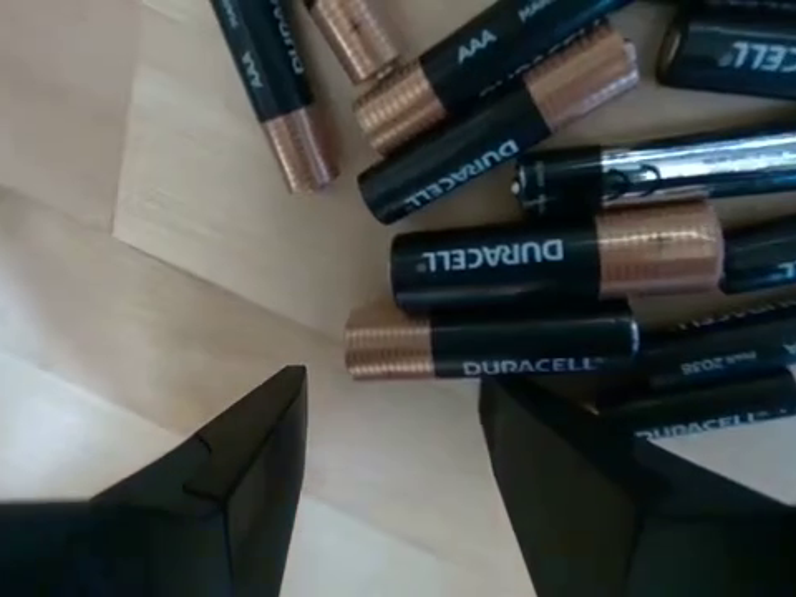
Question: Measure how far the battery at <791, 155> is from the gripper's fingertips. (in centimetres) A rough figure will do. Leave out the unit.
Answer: 7

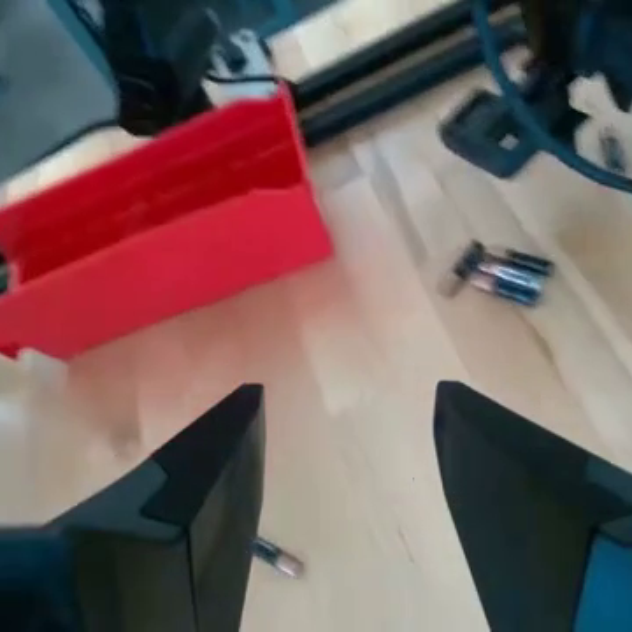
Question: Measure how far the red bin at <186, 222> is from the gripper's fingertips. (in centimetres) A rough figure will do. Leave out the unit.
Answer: 29

